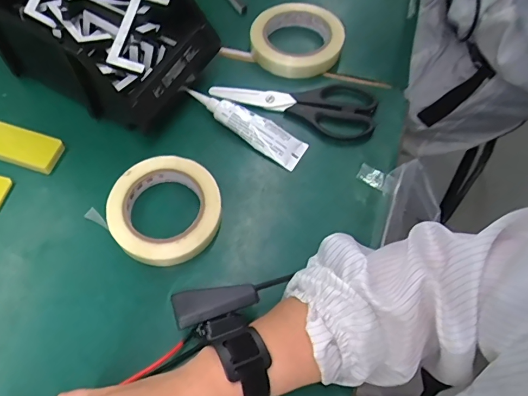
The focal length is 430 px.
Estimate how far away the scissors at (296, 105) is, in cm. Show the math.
Opposite edges: (209, 89), (375, 122)
Real size across the view ~ 20.2 cm
Size in pixels = sqrt((375 - 209)**2 + (122 - 89)**2) = 169 px
Depth = focal length * real size / size in pixels = 430 * 20.2 / 169 = 51.4 cm
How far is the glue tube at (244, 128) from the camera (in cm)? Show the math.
Opposite edges: (187, 88), (299, 162)
Real size across the view ~ 14.9 cm
Size in pixels = sqrt((299 - 187)**2 + (162 - 88)**2) = 134 px
Depth = focal length * real size / size in pixels = 430 * 14.9 / 134 = 47.8 cm
